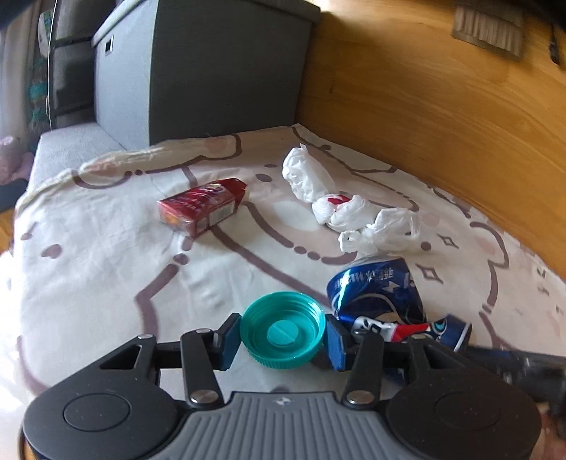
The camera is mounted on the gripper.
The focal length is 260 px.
- distance between the dark grey storage box seen at (212,71) and the teal bottle cap seen at (283,318) (cm): 42.0
- viewer distance to the bed sheet seen at (88,265) (cm): 18.3
- 3D dist the bed sheet seen at (88,265) to the red carton seen at (202,207) (cm): 11.9
- measured depth of the red carton seen at (202,207) (cm): 23.5
- closest between the wooden panel seen at (442,106) and the teal bottle cap seen at (283,318): teal bottle cap
- the dark grey storage box seen at (212,71) z distance from camera (cm): 35.1
